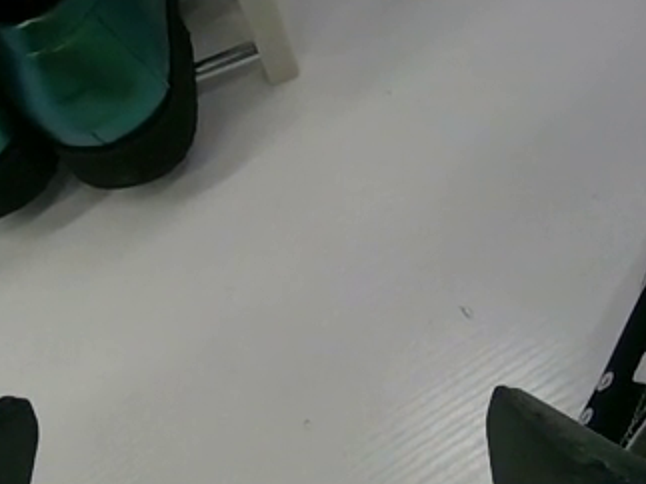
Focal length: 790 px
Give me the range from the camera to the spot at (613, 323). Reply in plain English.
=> Along the camera's viewing axis, the spot at (613, 323) is 0.362 metres out.
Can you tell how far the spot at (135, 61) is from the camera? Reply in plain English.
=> The spot at (135, 61) appears at a camera distance of 0.348 metres.
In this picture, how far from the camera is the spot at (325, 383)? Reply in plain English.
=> The distance from the camera to the spot at (325, 383) is 0.372 metres.
